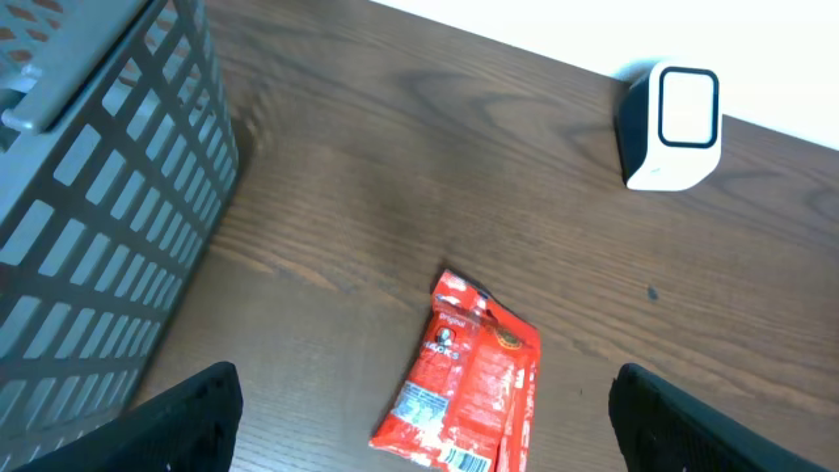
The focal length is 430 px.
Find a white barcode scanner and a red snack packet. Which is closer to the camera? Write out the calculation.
White barcode scanner: pixel (669, 117), depth ~ 44.5 cm
Red snack packet: pixel (455, 426), depth ~ 36.1 cm
Depths: 36.1 < 44.5
Closer: red snack packet
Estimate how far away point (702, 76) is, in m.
0.45
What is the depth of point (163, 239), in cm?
27.7
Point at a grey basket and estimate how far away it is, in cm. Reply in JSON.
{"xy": [121, 156], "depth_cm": 20.8}
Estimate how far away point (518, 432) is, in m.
0.39
